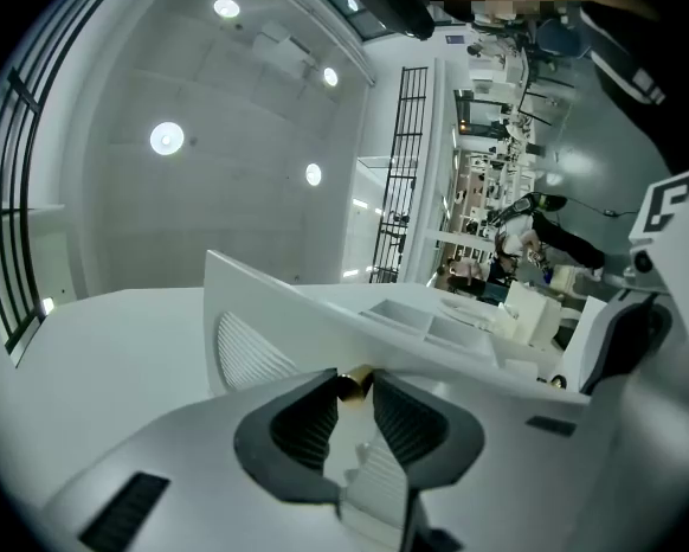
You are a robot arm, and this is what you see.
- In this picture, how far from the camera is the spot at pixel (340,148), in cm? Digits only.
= 520
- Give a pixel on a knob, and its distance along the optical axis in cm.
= (356,386), 10 cm
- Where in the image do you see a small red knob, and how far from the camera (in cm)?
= Not in the image.
